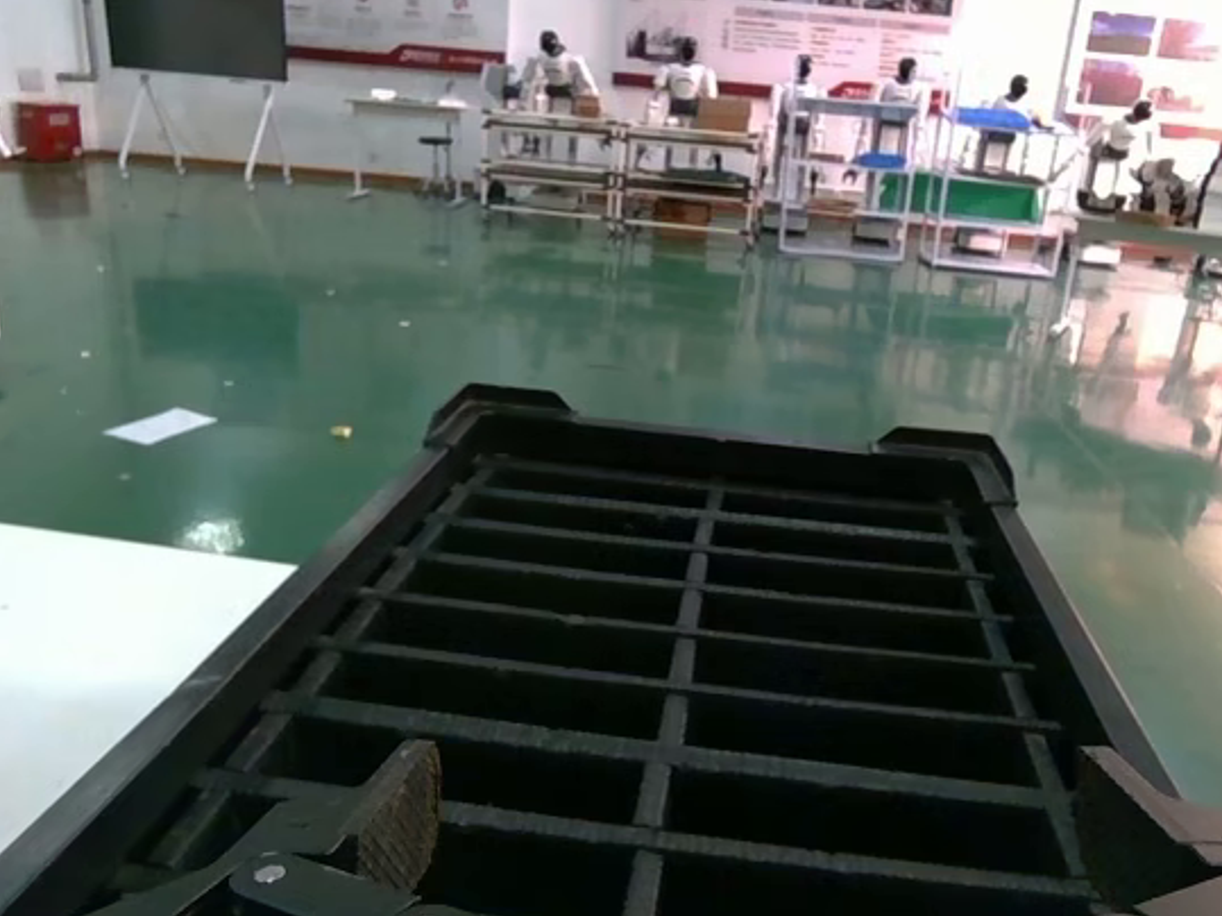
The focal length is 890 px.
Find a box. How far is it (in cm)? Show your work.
Pixel: (51, 132)
Edge pixels: (48, 103), (48, 162)
Apparent size = 162 − 103 = 59 px
Actual size ≈ 41.6 cm
Depth = focal length × actual size ÷ apparent size = 890 × 41.6 ÷ 59 = 627.5 cm
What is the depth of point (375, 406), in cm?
294.8
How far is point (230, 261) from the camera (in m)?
4.516
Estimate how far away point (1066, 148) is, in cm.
608.8
